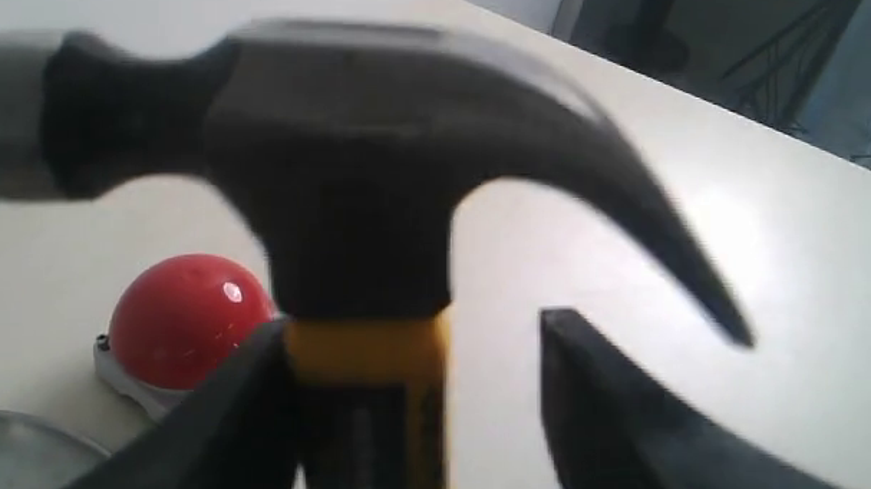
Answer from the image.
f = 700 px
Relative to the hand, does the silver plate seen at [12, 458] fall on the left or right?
left
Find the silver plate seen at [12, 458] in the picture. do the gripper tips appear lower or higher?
higher
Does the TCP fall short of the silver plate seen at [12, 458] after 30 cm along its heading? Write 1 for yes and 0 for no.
0
